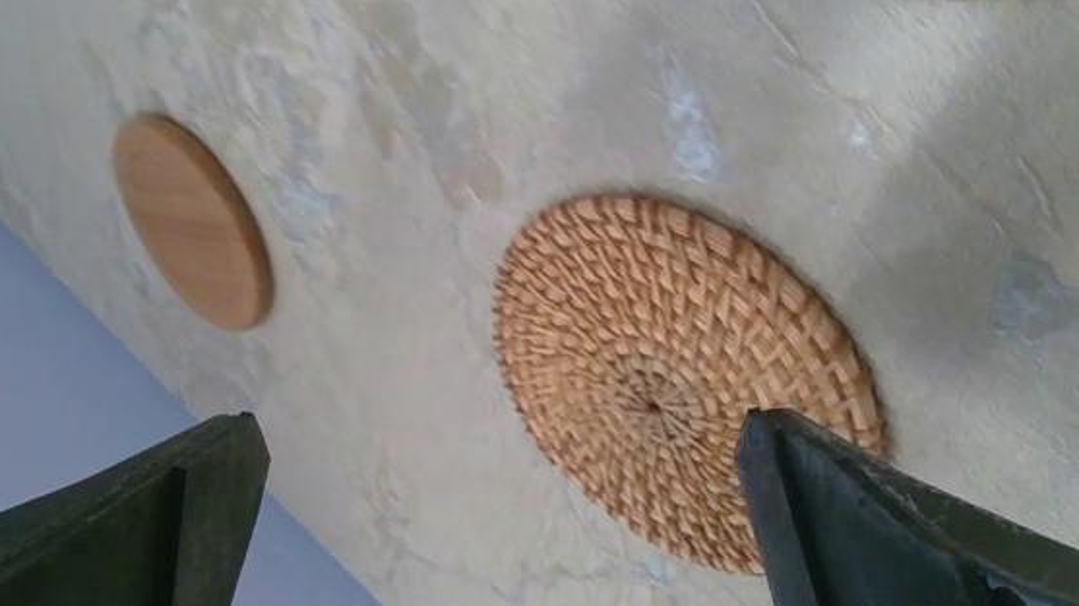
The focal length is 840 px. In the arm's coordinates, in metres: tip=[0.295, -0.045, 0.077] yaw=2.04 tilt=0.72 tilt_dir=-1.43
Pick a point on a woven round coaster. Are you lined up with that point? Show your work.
Woven round coaster: pixel (665, 333)
Where the gripper would land if lowered straight down: (674, 288)
Gap right in the image ≈ -0.001 m
Gap up in the image ≈ -0.014 m
Image right, in the arm's axes = (cos(yaw), sin(yaw)) = (cos(2.04), sin(2.04)) = (-0.452, 0.892)
Image up, in the arm's axes = (-sin(yaw), cos(yaw)) = (-0.892, -0.452)
Move = gap right · image right + gap up · image up = -0.001 · (-0.452, 0.892) + (-0.014) · (-0.892, -0.452) = (0.013, 0.005) m
Target = tip + move = (0.295, -0.045) + (0.013, 0.005) = (0.308, -0.040) m
Length of the move = √(0.013² + 0.005²) = 0.014 m
Lined up (within 0.02 m)? 0.014 < 0.02, so yes
